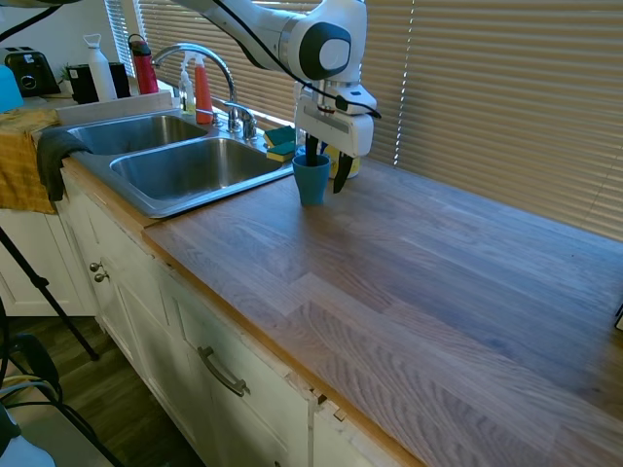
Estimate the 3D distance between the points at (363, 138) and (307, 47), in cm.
18.6
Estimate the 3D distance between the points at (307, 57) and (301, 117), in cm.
22.5
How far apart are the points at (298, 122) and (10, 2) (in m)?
0.541
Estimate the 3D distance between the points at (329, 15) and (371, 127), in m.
0.193
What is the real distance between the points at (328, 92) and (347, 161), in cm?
13.2
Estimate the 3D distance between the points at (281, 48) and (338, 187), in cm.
28.7
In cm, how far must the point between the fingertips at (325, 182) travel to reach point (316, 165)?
4.6
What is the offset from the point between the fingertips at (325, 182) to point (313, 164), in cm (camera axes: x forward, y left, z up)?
1.0, 2.5, 3.9
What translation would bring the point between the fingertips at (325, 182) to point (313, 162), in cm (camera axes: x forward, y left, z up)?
0.7, 2.5, 4.3
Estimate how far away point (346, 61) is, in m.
0.625
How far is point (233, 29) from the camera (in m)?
0.595
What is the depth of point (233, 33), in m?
0.603
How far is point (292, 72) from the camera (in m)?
0.618
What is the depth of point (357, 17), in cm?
62.3
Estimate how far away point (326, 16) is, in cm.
58.7
